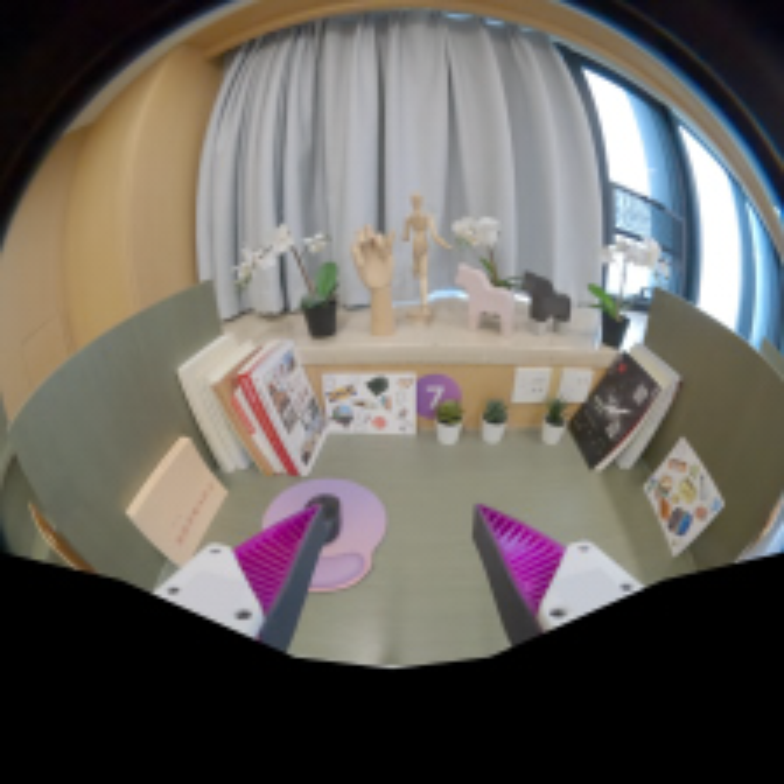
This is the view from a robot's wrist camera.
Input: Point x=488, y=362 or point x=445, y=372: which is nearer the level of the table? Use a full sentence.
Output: The one that's lower is point x=445, y=372.
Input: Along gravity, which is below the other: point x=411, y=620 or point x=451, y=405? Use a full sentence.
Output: The one that's lower is point x=411, y=620.
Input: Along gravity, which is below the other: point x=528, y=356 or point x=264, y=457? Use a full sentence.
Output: Of point x=528, y=356 and point x=264, y=457, point x=264, y=457 is lower.
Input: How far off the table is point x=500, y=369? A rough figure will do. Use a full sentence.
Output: Point x=500, y=369 is 6 inches above the table.
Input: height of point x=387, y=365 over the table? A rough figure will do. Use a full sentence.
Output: Point x=387, y=365 is 7 inches above the table.
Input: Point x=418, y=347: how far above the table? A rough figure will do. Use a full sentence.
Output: Relative to the table, the height of point x=418, y=347 is 8 inches.
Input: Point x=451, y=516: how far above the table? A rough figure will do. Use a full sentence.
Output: Relative to the table, the height of point x=451, y=516 is 0 inches.
